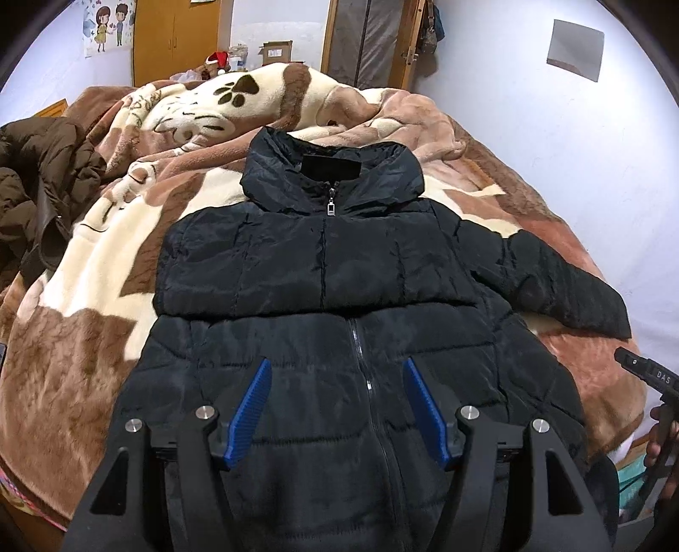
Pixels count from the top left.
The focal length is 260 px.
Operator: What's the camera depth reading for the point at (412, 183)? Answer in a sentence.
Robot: It's 39.8 cm away.
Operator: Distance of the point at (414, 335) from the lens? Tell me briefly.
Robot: Depth: 26.5 cm.
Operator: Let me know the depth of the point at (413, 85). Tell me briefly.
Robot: Around 206.9 cm.
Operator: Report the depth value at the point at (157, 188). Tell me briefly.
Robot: About 43.6 cm.
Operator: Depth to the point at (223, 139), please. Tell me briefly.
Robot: Close to 54.1 cm.
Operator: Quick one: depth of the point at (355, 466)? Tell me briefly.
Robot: Roughly 17.3 cm.
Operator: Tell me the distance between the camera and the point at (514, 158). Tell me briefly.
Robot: Approximately 118.4 cm.
